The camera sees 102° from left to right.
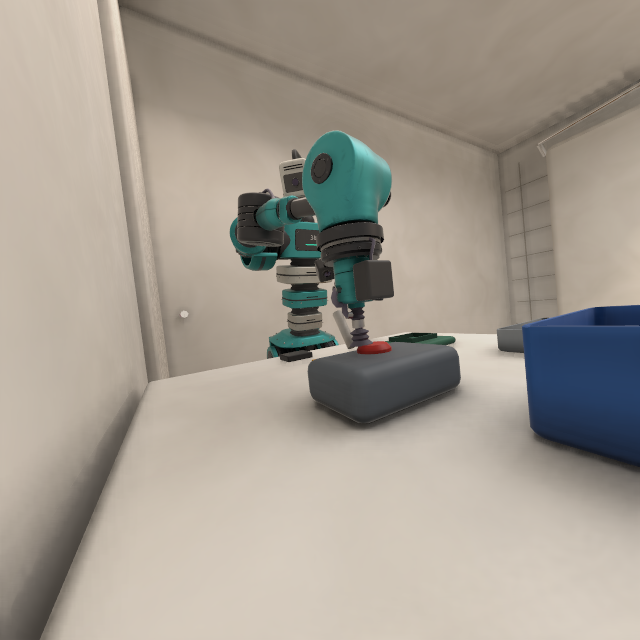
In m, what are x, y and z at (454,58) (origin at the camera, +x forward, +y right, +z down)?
(1.711, 0.887, -1.725)

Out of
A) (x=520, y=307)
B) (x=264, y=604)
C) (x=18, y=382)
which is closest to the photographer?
(x=264, y=604)

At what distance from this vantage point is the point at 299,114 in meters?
1.712

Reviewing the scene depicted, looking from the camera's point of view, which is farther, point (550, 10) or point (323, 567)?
point (550, 10)

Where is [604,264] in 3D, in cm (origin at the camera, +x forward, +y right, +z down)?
(215.4, 236.2, -46.1)

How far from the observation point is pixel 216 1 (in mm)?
1268

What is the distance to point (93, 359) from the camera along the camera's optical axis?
240mm

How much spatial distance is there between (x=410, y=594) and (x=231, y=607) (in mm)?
58

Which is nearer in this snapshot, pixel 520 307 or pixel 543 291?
pixel 543 291

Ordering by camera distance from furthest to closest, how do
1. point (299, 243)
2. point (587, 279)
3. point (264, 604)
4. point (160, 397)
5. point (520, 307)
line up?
point (520, 307), point (587, 279), point (299, 243), point (160, 397), point (264, 604)

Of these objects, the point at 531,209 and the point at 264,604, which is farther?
the point at 531,209

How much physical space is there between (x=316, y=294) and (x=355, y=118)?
178.2 cm

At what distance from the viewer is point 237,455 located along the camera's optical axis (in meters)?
0.179

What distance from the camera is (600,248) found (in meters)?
2.163

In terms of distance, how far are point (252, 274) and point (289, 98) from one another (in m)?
1.191

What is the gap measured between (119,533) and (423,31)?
237.3 cm

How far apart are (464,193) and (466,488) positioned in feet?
10.407

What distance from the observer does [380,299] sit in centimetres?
24.1

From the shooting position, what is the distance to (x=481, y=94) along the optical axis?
2.046m

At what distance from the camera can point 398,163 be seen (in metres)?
2.164

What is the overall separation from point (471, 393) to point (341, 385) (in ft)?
0.431

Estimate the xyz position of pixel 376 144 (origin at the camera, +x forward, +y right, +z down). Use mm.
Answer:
(2046, 446, -1384)

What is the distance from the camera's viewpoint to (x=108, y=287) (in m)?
0.342
